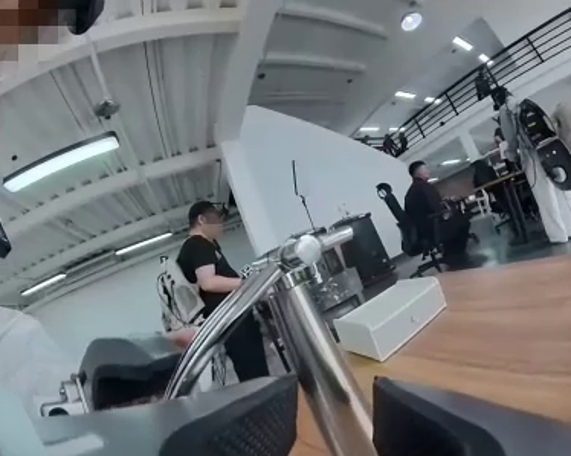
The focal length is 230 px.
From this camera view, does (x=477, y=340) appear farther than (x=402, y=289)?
No

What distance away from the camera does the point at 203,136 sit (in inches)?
116.20

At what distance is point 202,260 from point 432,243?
6.871ft

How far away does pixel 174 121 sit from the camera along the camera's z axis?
2.471 meters

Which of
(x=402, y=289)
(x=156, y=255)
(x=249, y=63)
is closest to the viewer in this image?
(x=402, y=289)

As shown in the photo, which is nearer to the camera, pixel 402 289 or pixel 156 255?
pixel 402 289

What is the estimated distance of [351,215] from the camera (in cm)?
349.9

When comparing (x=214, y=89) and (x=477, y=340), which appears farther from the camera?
(x=214, y=89)

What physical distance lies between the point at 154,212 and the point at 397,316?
4.791 m

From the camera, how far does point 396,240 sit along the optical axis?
12.809 feet

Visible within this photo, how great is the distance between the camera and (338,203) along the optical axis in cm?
373.1

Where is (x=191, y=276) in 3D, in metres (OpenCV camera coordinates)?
(-0.576, 0.282, 1.372)

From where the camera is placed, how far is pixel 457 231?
2.019m

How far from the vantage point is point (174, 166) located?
3044 mm

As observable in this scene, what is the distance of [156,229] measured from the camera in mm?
4539

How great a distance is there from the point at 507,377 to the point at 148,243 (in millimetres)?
5434

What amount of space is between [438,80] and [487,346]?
794.7 cm

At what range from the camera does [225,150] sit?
2.790 m

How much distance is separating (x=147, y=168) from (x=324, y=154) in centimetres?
277.1

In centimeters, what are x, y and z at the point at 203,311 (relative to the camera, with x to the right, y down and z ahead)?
(-51.9, 50.2, 136.4)

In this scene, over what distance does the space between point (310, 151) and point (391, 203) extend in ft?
6.857

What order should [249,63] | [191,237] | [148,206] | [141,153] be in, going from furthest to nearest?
[148,206], [141,153], [249,63], [191,237]

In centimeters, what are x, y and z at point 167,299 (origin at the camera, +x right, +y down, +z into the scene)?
(-76.0, 42.7, 137.9)
